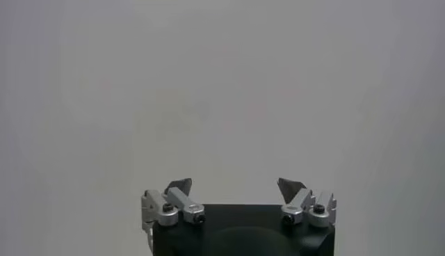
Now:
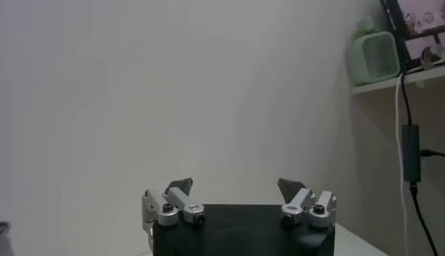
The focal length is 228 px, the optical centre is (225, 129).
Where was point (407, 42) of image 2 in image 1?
out of view
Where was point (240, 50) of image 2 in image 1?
[393, 88]
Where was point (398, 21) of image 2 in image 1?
out of view
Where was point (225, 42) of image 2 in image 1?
[372, 78]
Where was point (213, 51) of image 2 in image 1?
[353, 88]
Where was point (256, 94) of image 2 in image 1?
[411, 150]
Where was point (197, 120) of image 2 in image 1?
[322, 173]
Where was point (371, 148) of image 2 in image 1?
out of view
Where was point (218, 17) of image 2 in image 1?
[366, 45]
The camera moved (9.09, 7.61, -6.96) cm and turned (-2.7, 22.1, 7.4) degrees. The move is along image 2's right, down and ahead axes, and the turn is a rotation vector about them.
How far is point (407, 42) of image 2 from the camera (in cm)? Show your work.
In image 1: out of view, so can't triangulate
Depth by eye ≈ 67.4 cm
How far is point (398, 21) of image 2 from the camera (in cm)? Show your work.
In image 1: out of view, so can't triangulate
Depth by eye ≈ 67.6 cm
